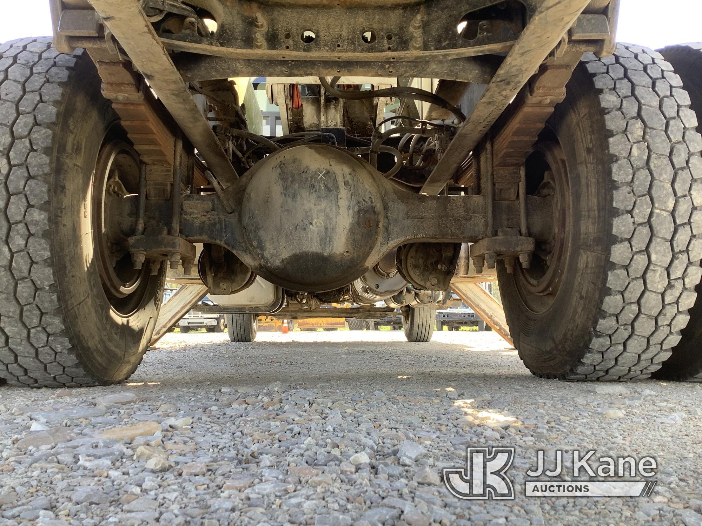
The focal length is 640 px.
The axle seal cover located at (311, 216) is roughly 0.4 meters across.
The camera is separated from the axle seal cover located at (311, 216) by 1.8 meters.
